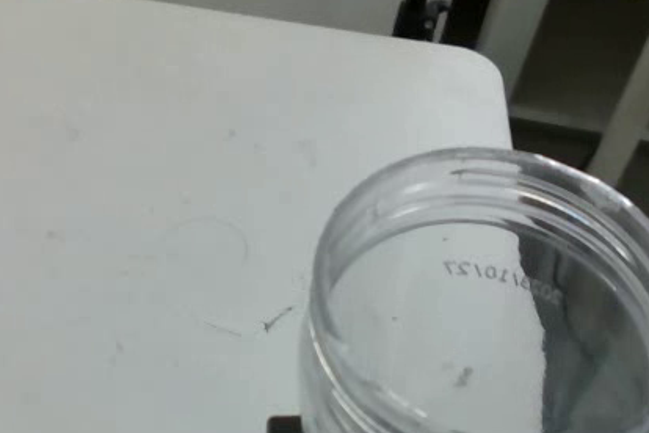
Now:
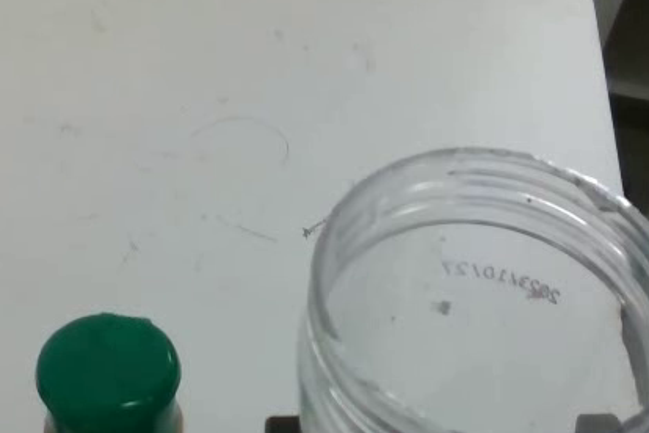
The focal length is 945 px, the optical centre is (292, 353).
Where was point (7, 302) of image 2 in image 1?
[15, 404]
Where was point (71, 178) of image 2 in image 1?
[60, 283]
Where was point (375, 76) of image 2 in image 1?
[317, 171]
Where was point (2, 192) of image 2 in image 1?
[1, 300]
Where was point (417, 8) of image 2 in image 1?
[351, 102]
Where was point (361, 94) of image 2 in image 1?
[306, 190]
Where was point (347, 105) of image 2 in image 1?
[295, 201]
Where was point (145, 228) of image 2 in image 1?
[128, 328]
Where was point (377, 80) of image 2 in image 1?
[319, 175]
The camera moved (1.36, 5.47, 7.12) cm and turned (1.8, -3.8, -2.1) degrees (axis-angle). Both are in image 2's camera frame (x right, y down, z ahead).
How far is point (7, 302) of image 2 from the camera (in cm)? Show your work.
Same point in image 1: (15, 404)
Lens distortion: small
Without the rotation = (15, 404) rotated by (-1.8, 3.8, 2.1) degrees = (79, 424)
Shift in y = 424 - 302 = 122 px
Pixels from centre = 424 - 353 = 71 px
Depth = (focal length * move down - pixels from centre * move ahead) / shift = (945 * 5.47 - 71 * 7.12) / 122 = (5169.15 - 505.52) / 122 = 4663.63 / 122 = 38.2 cm
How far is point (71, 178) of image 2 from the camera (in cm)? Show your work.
Same point in image 1: (60, 283)
Lens distortion: small
Without the rotation = (60, 283) rotated by (-1.8, 3.8, 2.1) degrees = (128, 306)
Shift in y = 306 - 178 = 128 px
Pixels from centre = 306 - 353 = -47 px
Depth = (focal length * move down - pixels from centre * move ahead) / shift = (945 * 5.47 - (-47) * 7.12) / 128 = (5169.15 - (-334.64)) / 128 = 5503.79 / 128 = 43.0 cm
